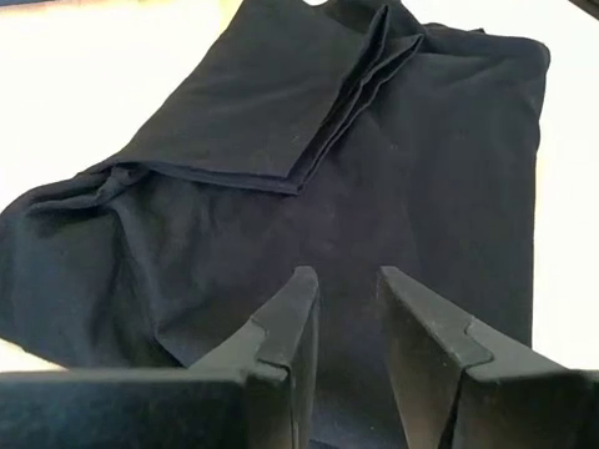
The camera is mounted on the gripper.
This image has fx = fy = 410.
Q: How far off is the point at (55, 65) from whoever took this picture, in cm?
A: It's 35.9 cm away.
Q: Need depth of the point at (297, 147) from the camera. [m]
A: Depth: 0.258 m.
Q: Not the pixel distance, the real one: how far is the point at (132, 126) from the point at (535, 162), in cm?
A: My estimate is 30.6 cm.
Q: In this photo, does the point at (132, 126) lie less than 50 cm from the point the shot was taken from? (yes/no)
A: Yes.
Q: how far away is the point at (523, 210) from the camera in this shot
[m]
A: Roughly 0.265 m from the viewpoint.
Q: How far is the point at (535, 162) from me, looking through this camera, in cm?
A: Roughly 29.5 cm from the viewpoint.
